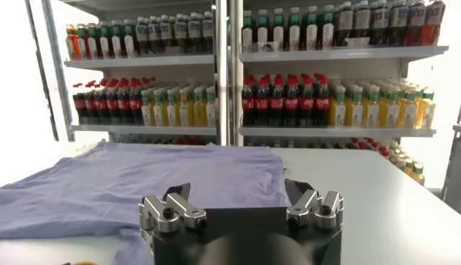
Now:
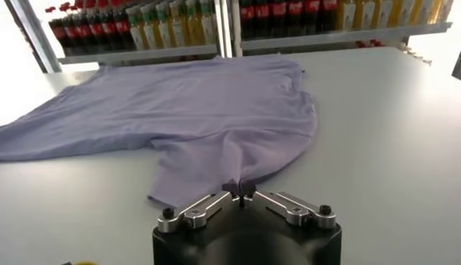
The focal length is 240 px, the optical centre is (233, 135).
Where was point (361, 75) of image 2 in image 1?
[341, 178]
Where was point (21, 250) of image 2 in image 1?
out of view
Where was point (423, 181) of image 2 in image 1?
out of view
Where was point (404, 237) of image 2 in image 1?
out of view
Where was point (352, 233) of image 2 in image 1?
out of view
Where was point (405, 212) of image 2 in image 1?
out of view
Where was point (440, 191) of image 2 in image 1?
out of view
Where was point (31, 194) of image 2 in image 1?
out of view
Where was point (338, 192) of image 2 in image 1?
out of view
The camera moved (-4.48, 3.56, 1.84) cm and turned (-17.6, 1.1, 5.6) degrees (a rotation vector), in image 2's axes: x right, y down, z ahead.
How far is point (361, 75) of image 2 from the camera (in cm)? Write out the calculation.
Same point in image 1: (341, 178)
Lens distortion: small
Without the rotation = (341, 178) rotated by (17.6, -1.1, -5.6) degrees = (335, 93)
Shift in x = 335 - 361 = -26 px
Pixels from centre = 335 - 233 = 102 px
Depth = (focal length * move right - pixels from centre * move ahead) / shift = (240 * (-4.48) - 102 * 1.84) / (-26) = (-1075.2 - 187.68) / (-26) = -1262.88 / (-26) = 48.6 cm
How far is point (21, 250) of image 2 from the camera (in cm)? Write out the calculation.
Same point in image 1: out of view, so can't triangulate
Depth by eye ~ 22.5 cm
